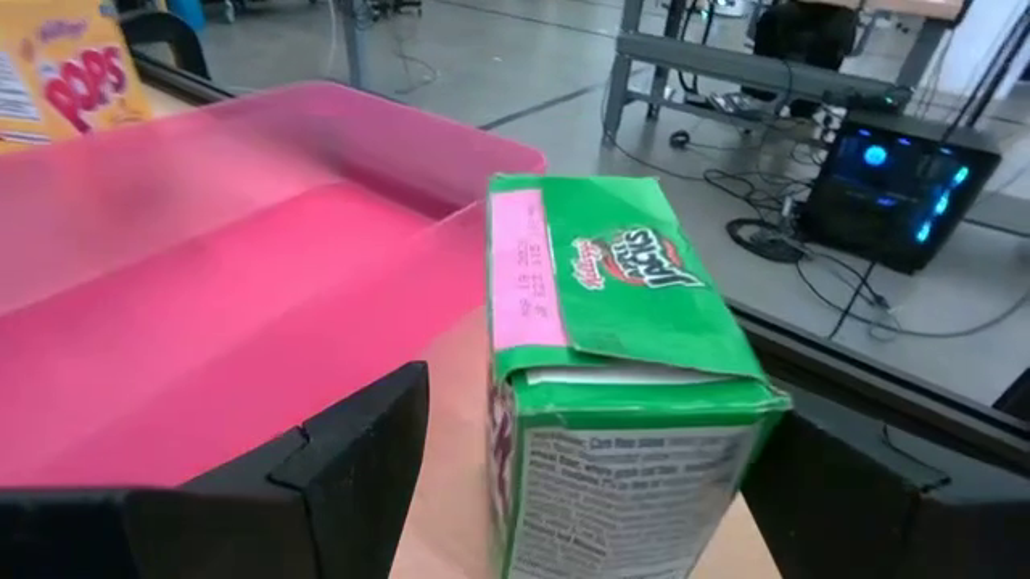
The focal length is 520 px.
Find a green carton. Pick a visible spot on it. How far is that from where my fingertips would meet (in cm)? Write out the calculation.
Where the fingertips would meet: pixel (567, 382), depth ≈ 10.9 cm
Green carton: pixel (638, 407), depth ≈ 7.5 cm
Ahead = object depth − fingertip depth = 7.5 − 10.9 = -3.4 cm
Right of the fingertips ≈ 0.7 cm
Down from the fingertips ≈ -0.2 cm
Straight-line distance = √(ahead² + right² + down²) = √((-3.4)² + 0.7² + (-0.2)²) = 3.5 cm
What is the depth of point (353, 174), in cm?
36.7
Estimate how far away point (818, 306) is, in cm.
174.6
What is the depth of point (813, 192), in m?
2.037
